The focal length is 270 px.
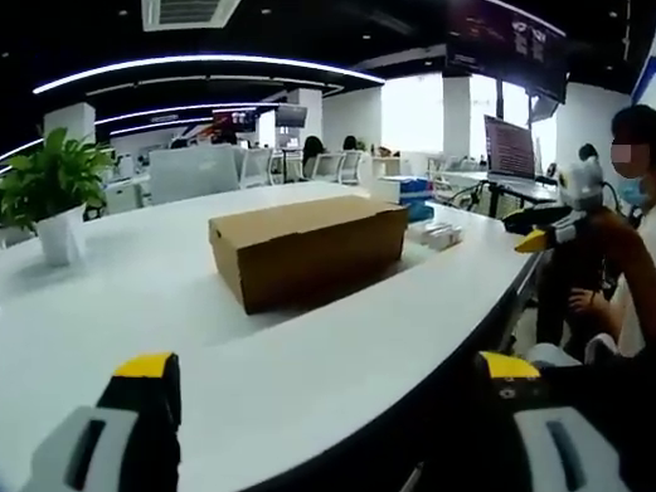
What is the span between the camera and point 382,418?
18.5 cm

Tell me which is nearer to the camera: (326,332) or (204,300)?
(326,332)

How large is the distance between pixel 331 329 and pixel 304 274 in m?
0.09

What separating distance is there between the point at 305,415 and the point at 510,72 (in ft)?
3.82

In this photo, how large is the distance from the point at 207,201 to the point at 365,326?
2.986 ft

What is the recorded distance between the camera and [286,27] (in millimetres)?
2796

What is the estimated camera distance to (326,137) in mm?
5860

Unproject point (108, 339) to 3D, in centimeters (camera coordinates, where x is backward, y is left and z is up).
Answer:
(-23.4, 27.5, -11.9)

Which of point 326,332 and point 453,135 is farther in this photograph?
point 453,135

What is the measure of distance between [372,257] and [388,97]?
227.19 inches

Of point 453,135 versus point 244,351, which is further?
point 453,135

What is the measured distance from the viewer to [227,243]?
1.067ft

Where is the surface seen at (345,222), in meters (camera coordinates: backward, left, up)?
(-0.373, -0.025, 0.034)

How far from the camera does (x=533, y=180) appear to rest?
34.26 inches

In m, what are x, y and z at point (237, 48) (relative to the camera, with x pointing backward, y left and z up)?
(-3.222, 1.439, 3.188)

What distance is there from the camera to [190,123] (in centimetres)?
489.0

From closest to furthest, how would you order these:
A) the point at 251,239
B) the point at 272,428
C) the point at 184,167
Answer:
1. the point at 272,428
2. the point at 251,239
3. the point at 184,167

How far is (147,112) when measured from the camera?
4.25m

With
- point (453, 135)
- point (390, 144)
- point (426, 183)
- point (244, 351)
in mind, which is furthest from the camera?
point (390, 144)

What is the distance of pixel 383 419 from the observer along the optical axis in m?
0.19

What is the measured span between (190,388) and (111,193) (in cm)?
317.3

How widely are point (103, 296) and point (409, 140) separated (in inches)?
216.83

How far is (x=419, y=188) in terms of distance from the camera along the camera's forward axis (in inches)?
24.23
